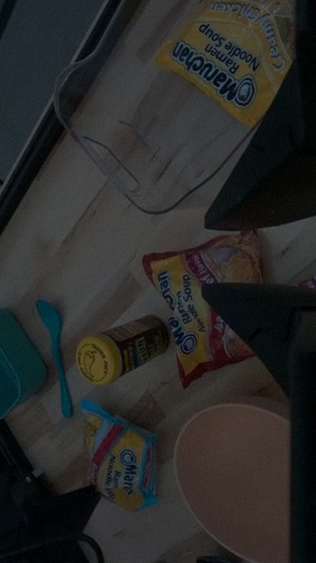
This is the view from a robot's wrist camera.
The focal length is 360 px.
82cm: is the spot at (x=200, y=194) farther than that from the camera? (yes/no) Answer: No.
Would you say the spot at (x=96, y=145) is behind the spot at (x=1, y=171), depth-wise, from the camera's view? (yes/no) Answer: No.
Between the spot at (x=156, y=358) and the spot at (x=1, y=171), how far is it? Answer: Approximately 172.5cm.
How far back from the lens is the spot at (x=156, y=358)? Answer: Approximately 43.5cm.
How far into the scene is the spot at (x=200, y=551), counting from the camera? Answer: Approximately 43.4cm.
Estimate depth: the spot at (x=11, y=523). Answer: Approximately 34.3cm.
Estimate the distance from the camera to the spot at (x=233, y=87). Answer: Approximately 29.2cm.
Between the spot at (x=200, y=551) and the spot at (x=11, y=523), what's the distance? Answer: Approximately 23.5cm.
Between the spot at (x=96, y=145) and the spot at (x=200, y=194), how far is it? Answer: Approximately 15.2cm.
